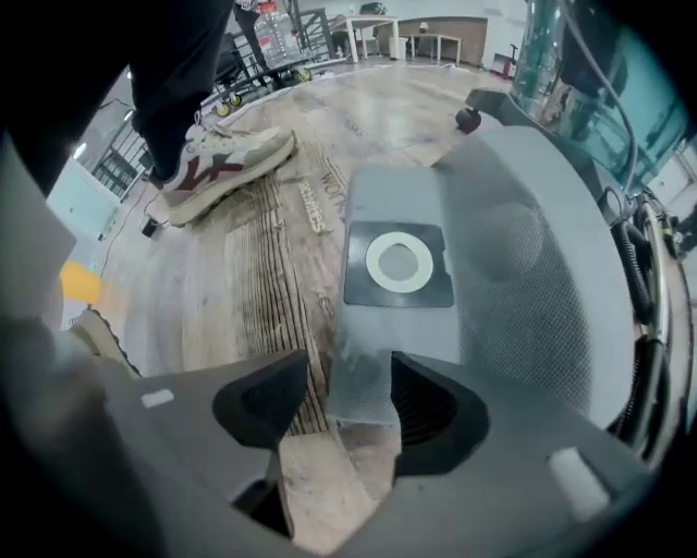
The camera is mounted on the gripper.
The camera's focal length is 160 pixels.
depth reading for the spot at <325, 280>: 6.4 inches
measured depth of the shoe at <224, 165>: 7.9 inches
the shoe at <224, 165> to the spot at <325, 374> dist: 12.8 inches
